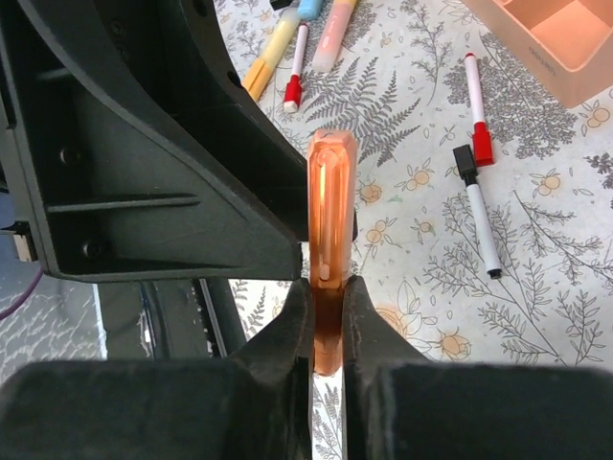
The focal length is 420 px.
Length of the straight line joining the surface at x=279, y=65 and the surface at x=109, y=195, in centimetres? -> Straight line: 36.6 centimetres.
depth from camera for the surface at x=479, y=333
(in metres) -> That's 0.272 metres.
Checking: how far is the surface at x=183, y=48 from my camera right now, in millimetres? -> 161 millimetres from the camera.
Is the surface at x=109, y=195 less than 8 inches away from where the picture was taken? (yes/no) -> yes
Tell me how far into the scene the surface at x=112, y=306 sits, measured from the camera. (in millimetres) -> Its depth is about 452 millimetres.
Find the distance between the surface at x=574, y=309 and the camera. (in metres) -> The camera is 0.250 metres from the surface at x=574, y=309.
